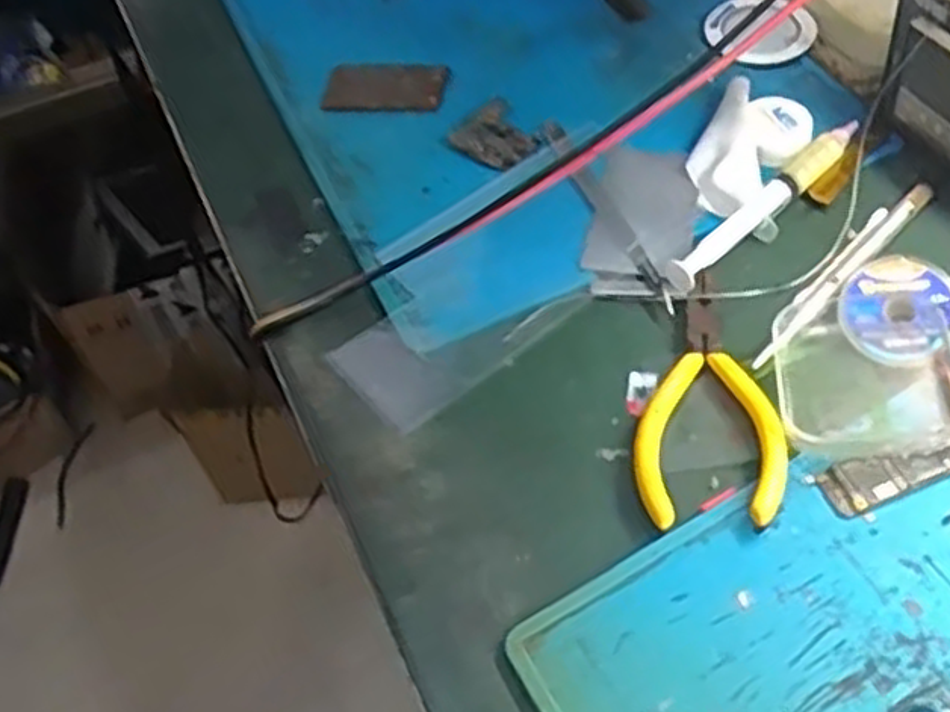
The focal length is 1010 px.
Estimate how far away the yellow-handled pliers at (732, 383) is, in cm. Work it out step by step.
Edge pixels: (699, 293), (762, 528)
Actual span parallel to the image plane: about 9.1 cm
Span in pixels = sqrt((762 - 699)^2 + (528 - 293)^2) = 243 px
Distance from the camera = focal length * actual span / span in pixels = 1010 * 9.1 / 243 = 37.8 cm
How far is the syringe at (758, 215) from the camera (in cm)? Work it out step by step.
Edge pixels: (669, 288), (856, 123)
Actual span parallel to the image plane: about 10.8 cm
Span in pixels = sqrt((856 - 669)^2 + (288 - 123)^2) = 249 px
Distance from the camera = focal length * actual span / span in pixels = 1010 * 10.8 / 249 = 43.8 cm
